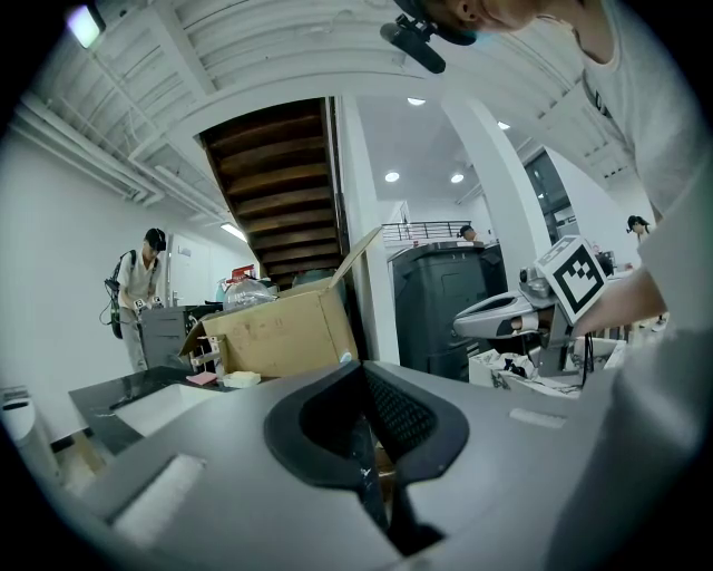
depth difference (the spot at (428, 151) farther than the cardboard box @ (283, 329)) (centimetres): 359.2
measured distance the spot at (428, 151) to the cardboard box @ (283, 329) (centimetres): 592.2
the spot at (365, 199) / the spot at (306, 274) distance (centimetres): 101.2
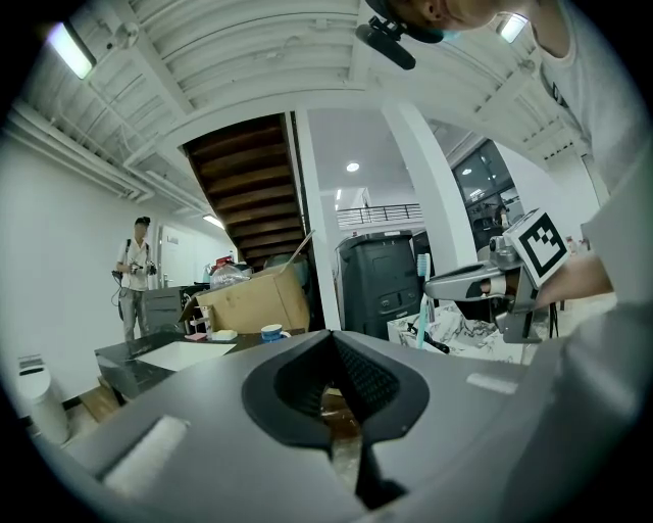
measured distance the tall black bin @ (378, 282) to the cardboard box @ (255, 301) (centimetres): 74.9
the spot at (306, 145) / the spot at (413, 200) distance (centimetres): 801.6
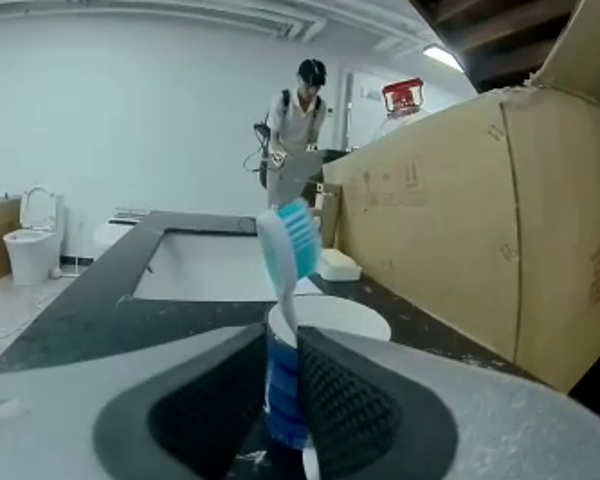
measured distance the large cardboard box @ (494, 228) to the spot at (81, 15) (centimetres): 333.5
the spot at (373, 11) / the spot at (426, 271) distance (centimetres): 248.6
